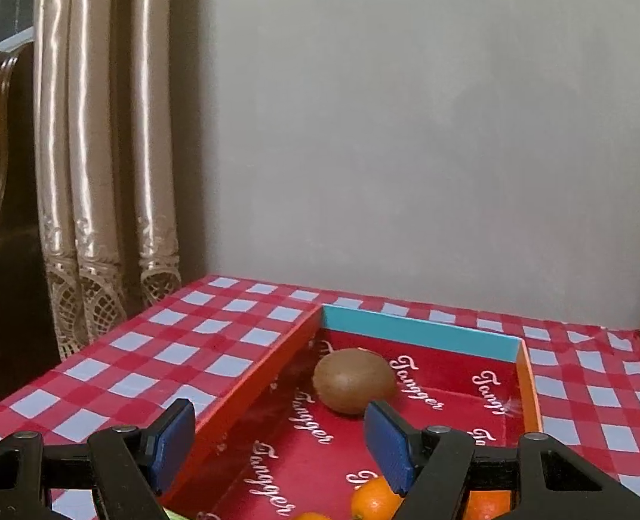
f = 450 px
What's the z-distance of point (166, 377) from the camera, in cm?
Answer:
The camera is 34.2 cm from point (166, 377).
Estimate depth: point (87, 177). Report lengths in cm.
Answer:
Its depth is about 51.0 cm.
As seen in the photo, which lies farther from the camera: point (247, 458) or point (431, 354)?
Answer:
Point (431, 354) lies farther out.
